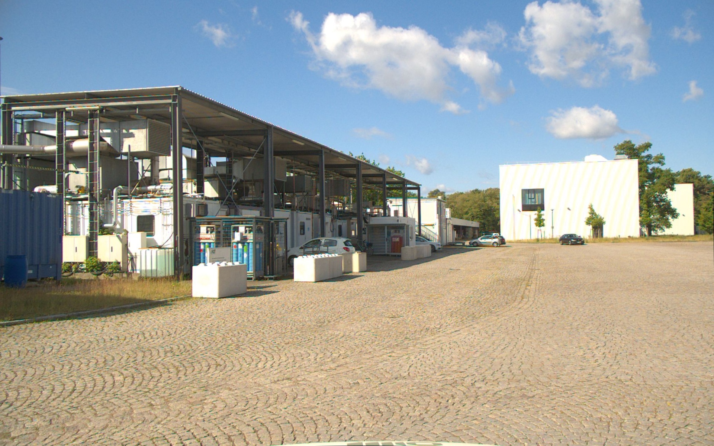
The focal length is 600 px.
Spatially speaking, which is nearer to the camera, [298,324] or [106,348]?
[106,348]

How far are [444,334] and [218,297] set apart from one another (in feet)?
25.9

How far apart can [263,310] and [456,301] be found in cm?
484

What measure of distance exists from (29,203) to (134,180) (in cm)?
810

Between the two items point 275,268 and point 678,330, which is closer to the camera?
point 678,330

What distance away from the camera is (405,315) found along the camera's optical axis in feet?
41.8

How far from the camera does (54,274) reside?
19256 millimetres

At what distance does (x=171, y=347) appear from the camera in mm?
9105

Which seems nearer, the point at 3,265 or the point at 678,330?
the point at 678,330

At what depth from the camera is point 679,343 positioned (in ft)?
26.1

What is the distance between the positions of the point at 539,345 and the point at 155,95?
19.7m

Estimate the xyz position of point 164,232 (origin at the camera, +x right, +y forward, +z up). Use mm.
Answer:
(-7665, 23179, -477)

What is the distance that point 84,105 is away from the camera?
23.8 metres

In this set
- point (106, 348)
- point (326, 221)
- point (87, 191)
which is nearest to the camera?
point (106, 348)

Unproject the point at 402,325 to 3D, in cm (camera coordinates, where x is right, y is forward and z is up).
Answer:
(75, 1124, -189)

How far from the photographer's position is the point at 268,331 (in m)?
10.4

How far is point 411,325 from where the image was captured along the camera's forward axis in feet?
36.8

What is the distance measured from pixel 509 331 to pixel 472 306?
4.02 metres

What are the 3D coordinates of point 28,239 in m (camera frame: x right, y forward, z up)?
(-10.19, 18.33, -0.59)

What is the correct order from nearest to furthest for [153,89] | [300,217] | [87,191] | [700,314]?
[700,314]
[153,89]
[87,191]
[300,217]

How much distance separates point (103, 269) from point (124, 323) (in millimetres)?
13116

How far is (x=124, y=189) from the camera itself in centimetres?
2383

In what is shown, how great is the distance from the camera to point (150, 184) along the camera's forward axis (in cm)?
2571
